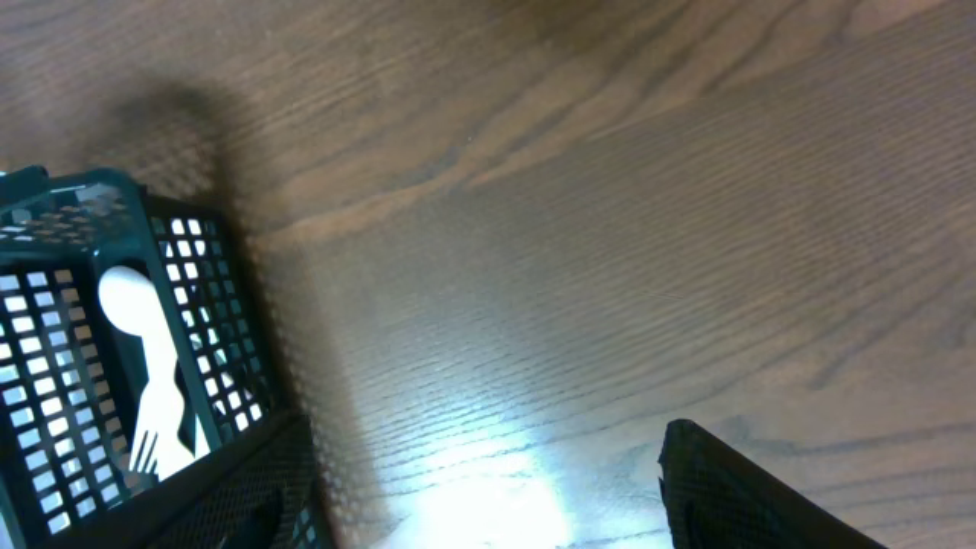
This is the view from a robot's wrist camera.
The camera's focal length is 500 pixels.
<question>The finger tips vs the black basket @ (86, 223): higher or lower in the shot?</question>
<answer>Lower.</answer>
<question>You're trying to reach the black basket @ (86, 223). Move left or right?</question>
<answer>left</answer>
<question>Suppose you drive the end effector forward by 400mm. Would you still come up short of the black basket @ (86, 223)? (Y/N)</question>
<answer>N.</answer>
